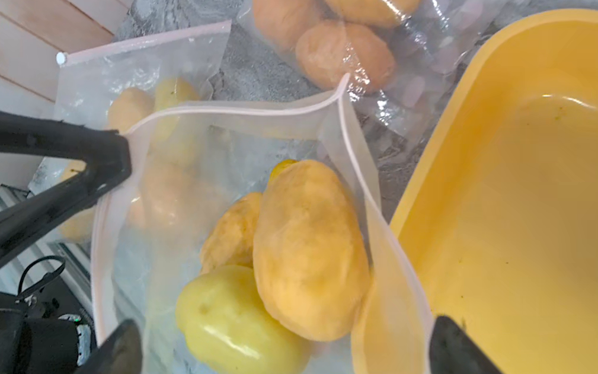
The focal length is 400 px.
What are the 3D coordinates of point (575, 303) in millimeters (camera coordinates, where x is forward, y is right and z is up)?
(259, 167, -63)

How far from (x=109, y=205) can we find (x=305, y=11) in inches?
10.49

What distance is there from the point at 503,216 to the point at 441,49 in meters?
0.140

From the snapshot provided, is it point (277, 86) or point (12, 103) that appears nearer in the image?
point (277, 86)

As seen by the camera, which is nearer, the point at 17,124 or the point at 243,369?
the point at 17,124

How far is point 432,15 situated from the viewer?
34.7 cm

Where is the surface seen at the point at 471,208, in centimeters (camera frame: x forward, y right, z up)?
(29.4, 12.3, -1.2)

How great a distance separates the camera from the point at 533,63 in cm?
26.7

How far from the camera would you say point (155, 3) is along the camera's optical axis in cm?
56.1

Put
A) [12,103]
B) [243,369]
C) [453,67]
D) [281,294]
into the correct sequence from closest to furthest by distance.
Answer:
[281,294], [243,369], [453,67], [12,103]

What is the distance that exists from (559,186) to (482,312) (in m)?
0.093

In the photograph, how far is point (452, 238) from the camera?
0.295 metres

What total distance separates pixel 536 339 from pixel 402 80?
198 mm

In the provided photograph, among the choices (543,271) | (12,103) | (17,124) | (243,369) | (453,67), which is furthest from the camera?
(12,103)

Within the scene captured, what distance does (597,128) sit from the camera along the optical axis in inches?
10.65

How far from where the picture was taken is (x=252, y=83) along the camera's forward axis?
16.85 inches

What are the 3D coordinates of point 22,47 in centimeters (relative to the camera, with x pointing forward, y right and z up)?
(56.2, -41.7, 19.7)

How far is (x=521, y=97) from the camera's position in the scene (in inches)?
11.35

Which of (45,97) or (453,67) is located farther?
(45,97)

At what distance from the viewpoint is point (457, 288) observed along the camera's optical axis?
0.950ft

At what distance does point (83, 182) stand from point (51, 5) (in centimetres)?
58.1

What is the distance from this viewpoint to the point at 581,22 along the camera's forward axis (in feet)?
0.740
